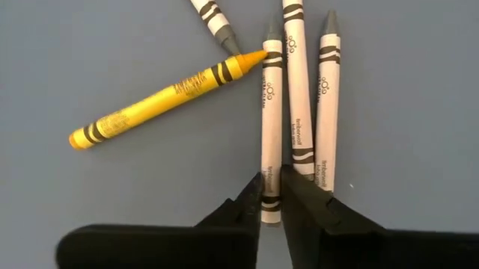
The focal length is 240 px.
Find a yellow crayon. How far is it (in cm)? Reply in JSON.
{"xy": [225, 72], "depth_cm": 9.9}
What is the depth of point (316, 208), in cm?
6.8
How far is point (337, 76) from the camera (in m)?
0.101
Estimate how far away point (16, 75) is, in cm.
11.2
